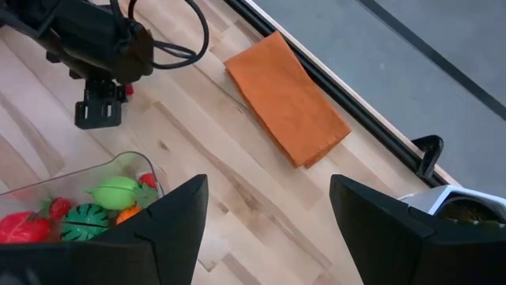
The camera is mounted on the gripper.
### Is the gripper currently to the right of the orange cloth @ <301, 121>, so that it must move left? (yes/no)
no

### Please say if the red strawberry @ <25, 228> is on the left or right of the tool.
left

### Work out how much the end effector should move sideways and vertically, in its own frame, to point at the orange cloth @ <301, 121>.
2.9 inches right, 2.7 inches down

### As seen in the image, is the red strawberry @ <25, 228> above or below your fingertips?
below

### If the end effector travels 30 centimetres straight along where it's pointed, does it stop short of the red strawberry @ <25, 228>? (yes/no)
no

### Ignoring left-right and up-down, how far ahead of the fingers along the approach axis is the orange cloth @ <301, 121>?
about 13.4 inches

